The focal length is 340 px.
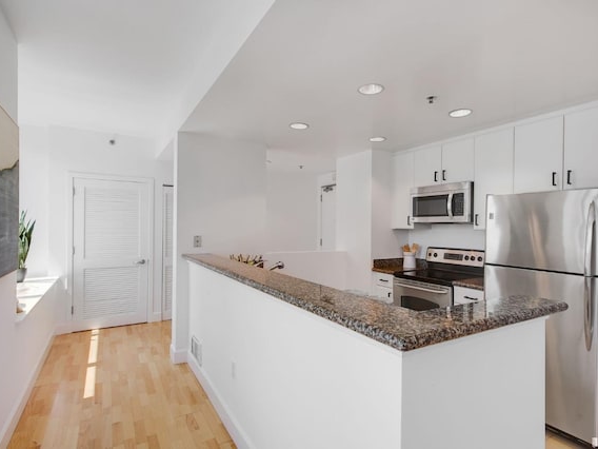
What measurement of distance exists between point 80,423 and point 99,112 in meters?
2.89

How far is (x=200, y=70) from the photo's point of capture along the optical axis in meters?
2.44

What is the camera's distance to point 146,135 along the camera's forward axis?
181 inches

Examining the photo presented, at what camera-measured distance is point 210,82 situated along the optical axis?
87.0 inches

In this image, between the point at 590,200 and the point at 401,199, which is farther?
the point at 401,199

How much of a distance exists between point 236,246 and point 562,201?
2.79 meters

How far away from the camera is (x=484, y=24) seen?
1.46 meters

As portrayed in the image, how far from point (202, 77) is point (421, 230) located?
2.85 meters

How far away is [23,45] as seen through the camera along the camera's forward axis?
230cm

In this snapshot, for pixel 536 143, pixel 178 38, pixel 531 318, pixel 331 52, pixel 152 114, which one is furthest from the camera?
pixel 152 114

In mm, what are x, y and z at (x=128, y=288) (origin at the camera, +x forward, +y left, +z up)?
(4639, 2248, -845)

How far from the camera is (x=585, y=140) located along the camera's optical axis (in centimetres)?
236

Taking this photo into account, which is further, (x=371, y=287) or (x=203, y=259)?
(x=371, y=287)

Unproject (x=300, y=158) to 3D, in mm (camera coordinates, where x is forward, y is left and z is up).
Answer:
(4691, -27, 903)

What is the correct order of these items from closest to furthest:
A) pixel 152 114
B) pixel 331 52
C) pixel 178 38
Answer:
pixel 331 52 → pixel 178 38 → pixel 152 114

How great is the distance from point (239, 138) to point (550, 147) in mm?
2733

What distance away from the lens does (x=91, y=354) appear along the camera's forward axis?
363cm

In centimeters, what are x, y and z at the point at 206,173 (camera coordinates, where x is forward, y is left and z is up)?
(342, 90, 50)

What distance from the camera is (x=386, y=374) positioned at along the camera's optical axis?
940 millimetres

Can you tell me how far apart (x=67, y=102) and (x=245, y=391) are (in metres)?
3.20

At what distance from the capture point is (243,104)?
8.23ft

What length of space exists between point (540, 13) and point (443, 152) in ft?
6.96
